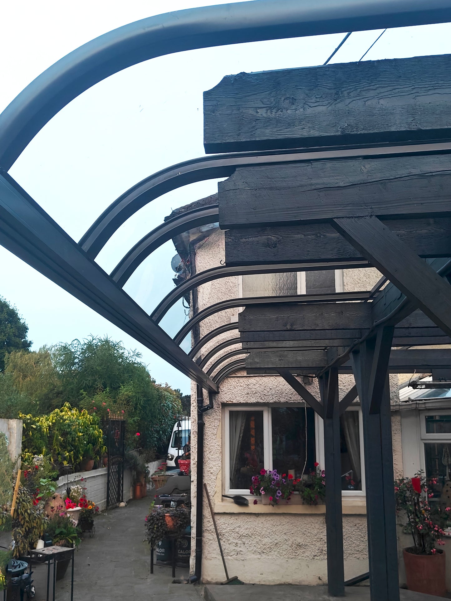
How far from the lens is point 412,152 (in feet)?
6.08

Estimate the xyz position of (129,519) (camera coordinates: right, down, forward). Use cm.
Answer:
(-206, 471, 1107)

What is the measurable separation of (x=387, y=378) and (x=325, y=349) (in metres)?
1.44

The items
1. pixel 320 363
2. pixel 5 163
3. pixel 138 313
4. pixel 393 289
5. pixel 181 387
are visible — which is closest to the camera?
pixel 5 163

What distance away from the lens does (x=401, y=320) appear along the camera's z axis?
335 cm

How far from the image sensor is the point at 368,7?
133cm

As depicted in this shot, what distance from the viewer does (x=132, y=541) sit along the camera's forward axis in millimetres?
9047

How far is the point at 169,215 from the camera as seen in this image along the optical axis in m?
2.42

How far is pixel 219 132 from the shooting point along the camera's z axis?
5.33 feet

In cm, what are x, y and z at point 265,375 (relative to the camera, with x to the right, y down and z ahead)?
(57, 108, 739)

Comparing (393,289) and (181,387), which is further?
(181,387)

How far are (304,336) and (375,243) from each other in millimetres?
2764

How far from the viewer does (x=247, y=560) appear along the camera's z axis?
6906 mm

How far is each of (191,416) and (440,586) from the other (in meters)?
3.83

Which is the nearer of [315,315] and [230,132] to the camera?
[230,132]

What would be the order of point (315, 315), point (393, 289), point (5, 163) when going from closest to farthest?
point (5, 163)
point (393, 289)
point (315, 315)

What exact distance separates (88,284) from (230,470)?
607cm

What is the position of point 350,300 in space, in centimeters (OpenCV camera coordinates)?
(101, 0, 418)

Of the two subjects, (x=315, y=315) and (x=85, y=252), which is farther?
(x=315, y=315)

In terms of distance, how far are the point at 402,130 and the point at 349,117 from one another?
0.57 ft

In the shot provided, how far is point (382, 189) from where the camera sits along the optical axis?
1835 mm

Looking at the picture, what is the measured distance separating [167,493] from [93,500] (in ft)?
9.61

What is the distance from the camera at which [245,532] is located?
6961mm
